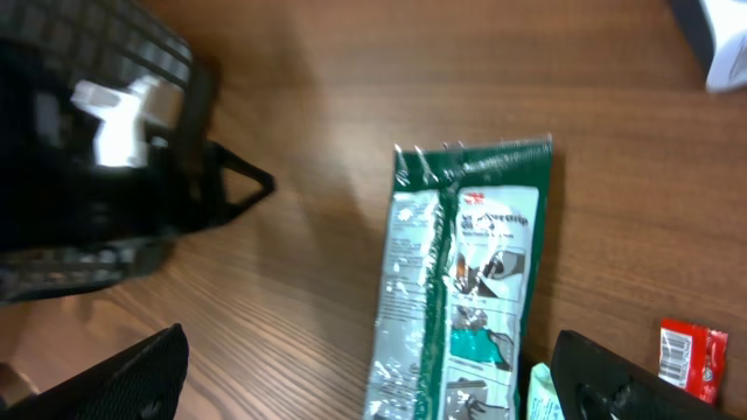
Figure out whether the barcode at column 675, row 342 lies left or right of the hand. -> The barcode at column 675, row 342 lies to the gripper's right.
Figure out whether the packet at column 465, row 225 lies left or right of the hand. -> The packet at column 465, row 225 lies to the gripper's right.
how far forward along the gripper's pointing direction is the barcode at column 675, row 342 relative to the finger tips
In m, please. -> The fingertips would draw even with the barcode at column 675, row 342 after a forward move of 0.113 meters.
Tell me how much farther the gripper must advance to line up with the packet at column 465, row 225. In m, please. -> In the pointing direction, the distance still to close between the jaws and the packet at column 465, row 225 is 0.203 meters.
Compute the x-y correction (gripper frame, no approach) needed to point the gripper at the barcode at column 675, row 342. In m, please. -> The in-plane displacement from the gripper axis to the barcode at column 675, row 342 amounts to 0.196 meters right and 0.107 meters down.
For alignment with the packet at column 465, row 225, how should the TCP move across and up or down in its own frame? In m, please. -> To center the packet at column 465, row 225 on the tool axis, the gripper moves 0.076 meters right and 0.069 meters down.
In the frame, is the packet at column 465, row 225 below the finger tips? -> No.
